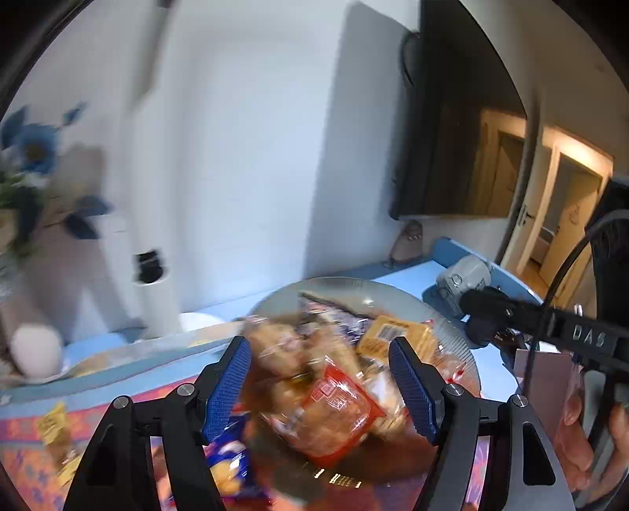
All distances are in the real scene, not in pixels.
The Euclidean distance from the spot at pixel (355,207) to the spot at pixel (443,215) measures 0.20 metres.
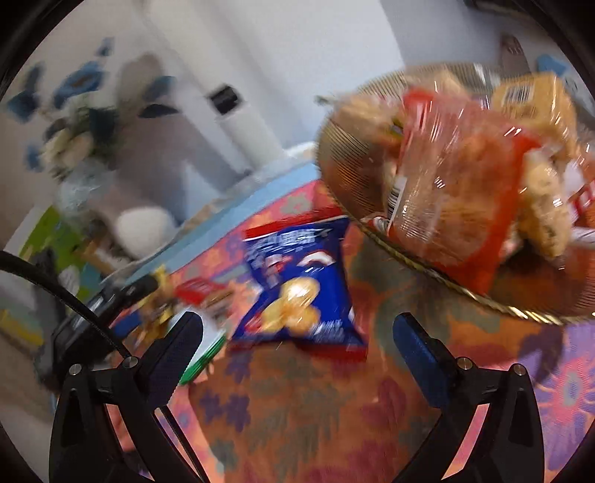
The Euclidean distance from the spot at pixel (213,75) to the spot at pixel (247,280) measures 0.23 metres.
